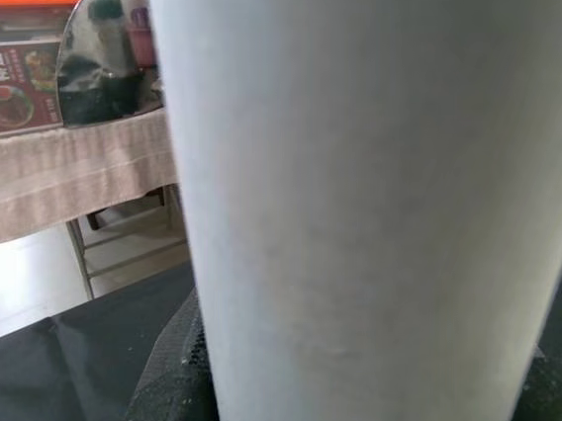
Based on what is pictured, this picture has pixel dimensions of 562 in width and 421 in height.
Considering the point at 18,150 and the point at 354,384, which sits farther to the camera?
the point at 18,150

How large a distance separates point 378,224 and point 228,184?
0.02m

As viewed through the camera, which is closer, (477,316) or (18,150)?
(477,316)

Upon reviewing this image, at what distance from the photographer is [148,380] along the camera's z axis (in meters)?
0.06

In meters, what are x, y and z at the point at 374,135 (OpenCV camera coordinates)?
(0.009, -0.007, 0.039)

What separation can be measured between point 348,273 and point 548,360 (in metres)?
0.04

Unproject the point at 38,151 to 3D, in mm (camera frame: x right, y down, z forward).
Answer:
(-421, -102, 701)

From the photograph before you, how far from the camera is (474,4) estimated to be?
3.3 cm

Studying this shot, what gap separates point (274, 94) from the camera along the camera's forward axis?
0.127ft

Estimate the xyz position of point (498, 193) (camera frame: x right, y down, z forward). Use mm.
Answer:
(23, -2, 41)

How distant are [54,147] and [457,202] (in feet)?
2.61

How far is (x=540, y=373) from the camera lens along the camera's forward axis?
0.06 meters

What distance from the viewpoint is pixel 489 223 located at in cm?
4.3

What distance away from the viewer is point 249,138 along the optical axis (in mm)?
41

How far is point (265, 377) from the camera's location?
0.184ft

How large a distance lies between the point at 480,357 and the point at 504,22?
4.2 cm

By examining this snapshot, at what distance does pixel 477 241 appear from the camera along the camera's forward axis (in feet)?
0.14

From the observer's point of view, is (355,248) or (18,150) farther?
(18,150)

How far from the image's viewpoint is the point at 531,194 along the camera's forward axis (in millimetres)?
42
